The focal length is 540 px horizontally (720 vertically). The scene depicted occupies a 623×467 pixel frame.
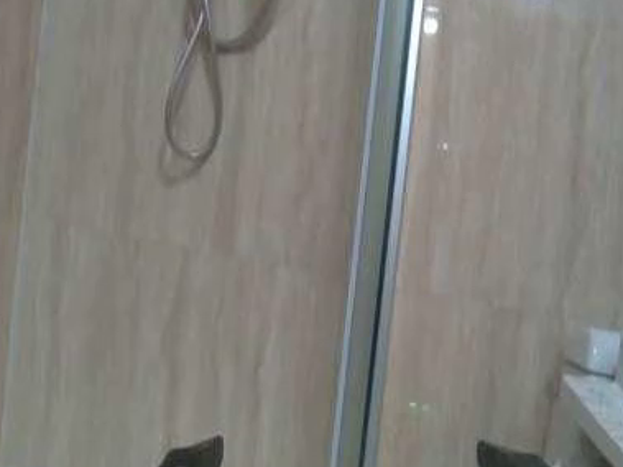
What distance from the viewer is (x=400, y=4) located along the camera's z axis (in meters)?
0.80

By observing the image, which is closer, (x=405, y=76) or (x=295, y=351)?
(x=405, y=76)

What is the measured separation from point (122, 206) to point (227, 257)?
0.26 meters

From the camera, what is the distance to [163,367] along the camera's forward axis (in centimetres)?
120.7

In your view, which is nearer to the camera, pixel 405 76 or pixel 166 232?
pixel 405 76

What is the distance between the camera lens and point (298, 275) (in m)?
1.19

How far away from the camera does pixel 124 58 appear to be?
1260 millimetres

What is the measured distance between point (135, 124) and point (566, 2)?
0.98m

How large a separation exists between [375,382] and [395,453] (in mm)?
383

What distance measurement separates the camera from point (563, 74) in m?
1.17

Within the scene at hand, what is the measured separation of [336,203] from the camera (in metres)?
1.20

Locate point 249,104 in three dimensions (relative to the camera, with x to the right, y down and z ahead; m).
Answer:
(-0.138, -0.217, 1.228)

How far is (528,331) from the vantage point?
3.725ft

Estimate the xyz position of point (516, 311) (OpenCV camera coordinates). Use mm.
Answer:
(443, 125, 1141)

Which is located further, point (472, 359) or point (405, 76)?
point (472, 359)

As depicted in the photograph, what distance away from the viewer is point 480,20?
46.99 inches

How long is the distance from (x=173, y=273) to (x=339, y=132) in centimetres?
44.1

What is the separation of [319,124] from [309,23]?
6.75 inches

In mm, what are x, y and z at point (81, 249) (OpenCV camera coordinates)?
(-523, 27, 1239)

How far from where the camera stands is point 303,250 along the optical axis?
119.6cm

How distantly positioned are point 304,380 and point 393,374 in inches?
7.67
